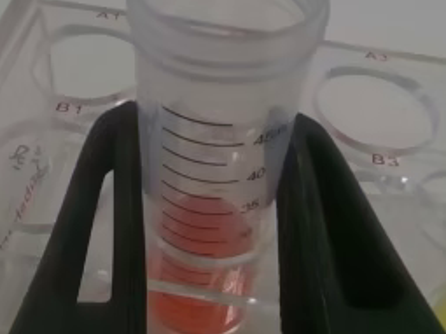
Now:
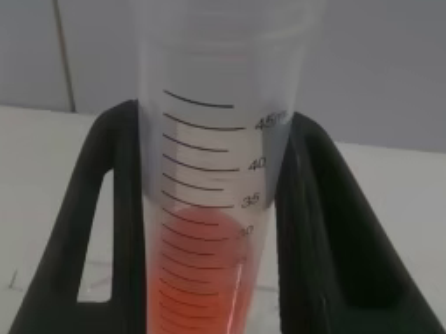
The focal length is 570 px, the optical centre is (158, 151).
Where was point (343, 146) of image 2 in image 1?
out of view
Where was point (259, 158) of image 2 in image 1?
moved
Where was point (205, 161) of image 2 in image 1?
moved
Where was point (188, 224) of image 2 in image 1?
moved
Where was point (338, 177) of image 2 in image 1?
on the gripper
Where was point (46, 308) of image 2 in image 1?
on the gripper
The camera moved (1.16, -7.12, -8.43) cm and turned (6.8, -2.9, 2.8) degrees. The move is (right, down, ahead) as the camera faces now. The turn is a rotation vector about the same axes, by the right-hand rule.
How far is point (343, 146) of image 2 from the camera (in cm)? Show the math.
Match in image 1: out of view, so can't triangulate
Depth by eye ≈ 40.2 cm
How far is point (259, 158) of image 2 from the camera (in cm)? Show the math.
Match in image 1: it moved, so can't triangulate
Depth by eye ≈ 11.0 cm
